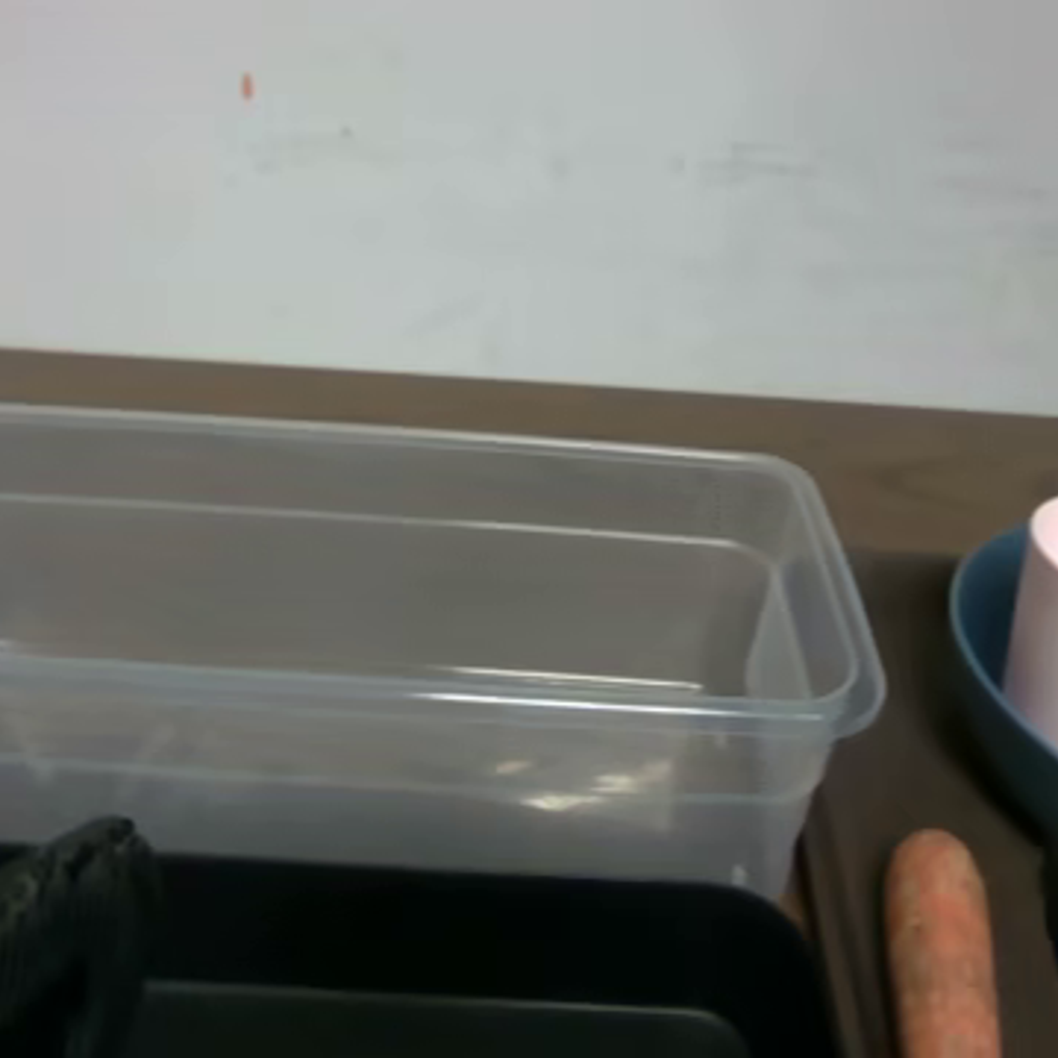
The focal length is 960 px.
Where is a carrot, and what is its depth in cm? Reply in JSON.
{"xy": [938, 956], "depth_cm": 24.4}
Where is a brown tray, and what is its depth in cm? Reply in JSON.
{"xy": [906, 783], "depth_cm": 32.8}
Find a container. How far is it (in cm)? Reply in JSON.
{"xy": [351, 645], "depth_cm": 36.2}
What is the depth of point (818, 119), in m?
0.529
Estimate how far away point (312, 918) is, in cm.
23.7
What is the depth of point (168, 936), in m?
0.240
